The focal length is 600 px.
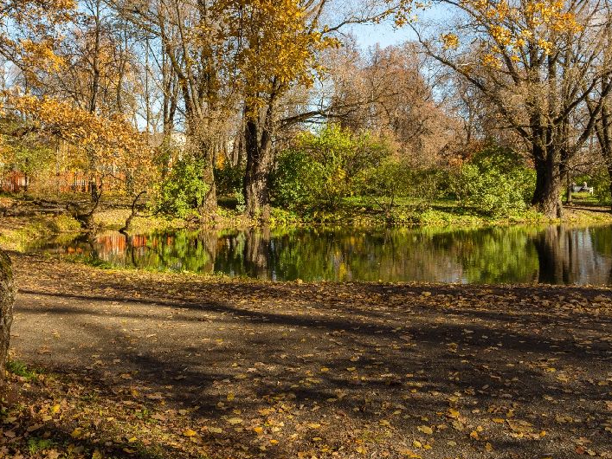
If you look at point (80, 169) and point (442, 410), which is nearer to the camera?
point (442, 410)

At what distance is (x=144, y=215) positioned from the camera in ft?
94.6

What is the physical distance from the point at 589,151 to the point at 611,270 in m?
23.9

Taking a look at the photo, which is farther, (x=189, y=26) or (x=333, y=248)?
(x=189, y=26)

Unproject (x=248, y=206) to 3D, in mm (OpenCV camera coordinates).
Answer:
(-2927, -1155, 30269)

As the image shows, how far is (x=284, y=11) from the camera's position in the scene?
14990mm

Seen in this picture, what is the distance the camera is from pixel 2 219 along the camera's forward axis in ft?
77.3

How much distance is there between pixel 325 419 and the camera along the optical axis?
189 inches

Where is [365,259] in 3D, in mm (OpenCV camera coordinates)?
(1726, 867, 17597)

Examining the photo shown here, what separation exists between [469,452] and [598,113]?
2982cm

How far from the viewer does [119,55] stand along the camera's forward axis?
35.3 m

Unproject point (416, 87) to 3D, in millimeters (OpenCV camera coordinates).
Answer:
(9076, -11698, 49980)

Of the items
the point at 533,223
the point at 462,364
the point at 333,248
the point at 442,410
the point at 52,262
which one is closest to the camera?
the point at 442,410

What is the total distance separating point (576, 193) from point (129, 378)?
52511 millimetres

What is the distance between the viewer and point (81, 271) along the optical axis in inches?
492

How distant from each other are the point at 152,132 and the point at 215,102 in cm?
1978

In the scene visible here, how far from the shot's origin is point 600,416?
494 centimetres

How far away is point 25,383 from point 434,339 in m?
4.39

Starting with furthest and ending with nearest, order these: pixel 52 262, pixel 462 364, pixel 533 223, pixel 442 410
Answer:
pixel 533 223 → pixel 52 262 → pixel 462 364 → pixel 442 410

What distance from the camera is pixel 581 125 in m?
32.1

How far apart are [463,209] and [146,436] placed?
2998 cm

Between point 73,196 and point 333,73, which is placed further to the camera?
point 73,196

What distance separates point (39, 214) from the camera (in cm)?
2593
